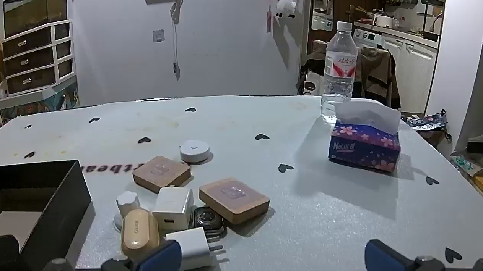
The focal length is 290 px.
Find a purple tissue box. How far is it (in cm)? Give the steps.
Position in the image: (355, 143)
Opposite edges: (360, 165), (369, 125)
Size in pixels = sqrt((369 - 360)**2 + (165 - 125)**2) = 41 px
Actual size ~ 6.7 cm
Depth = focal length * actual size / size in pixels = 290 * 6.7 / 41 = 47.4 cm
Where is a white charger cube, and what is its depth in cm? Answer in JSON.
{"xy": [172, 212], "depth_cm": 30.5}
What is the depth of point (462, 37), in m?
1.318
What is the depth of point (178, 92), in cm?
123.4
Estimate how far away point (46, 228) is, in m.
0.222
